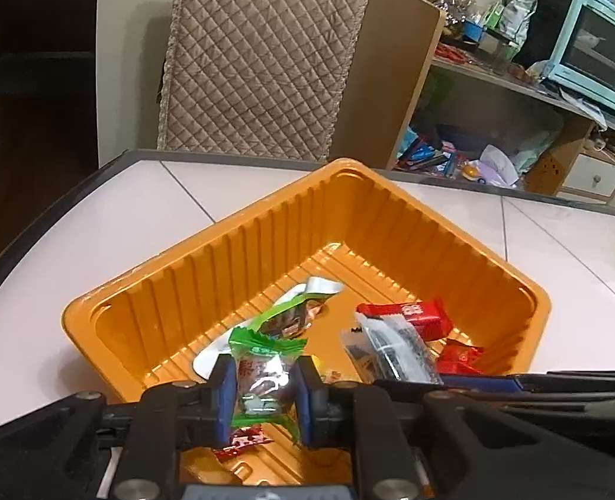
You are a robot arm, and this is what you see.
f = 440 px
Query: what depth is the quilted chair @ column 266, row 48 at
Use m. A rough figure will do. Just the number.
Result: 0.94
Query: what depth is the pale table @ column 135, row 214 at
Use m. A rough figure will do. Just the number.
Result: 0.37
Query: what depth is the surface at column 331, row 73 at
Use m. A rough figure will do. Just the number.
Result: 1.00
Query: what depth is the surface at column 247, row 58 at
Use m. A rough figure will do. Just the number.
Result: 0.94
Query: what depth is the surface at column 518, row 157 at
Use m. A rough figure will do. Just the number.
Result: 1.23
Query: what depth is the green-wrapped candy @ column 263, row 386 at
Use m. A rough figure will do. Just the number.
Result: 0.14
